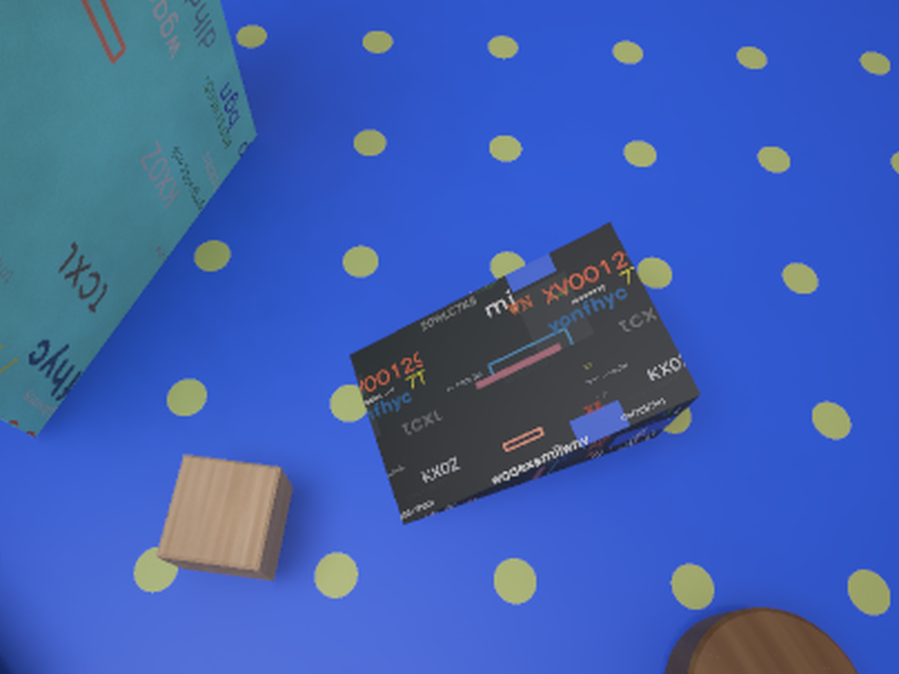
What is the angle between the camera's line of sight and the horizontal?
66°

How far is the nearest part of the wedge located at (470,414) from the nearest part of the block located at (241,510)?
3.1 cm

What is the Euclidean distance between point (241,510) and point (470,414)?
7.9 cm

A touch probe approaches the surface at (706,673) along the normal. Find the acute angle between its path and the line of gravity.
1°

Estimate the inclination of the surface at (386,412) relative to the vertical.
64°

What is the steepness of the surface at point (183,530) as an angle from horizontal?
0°

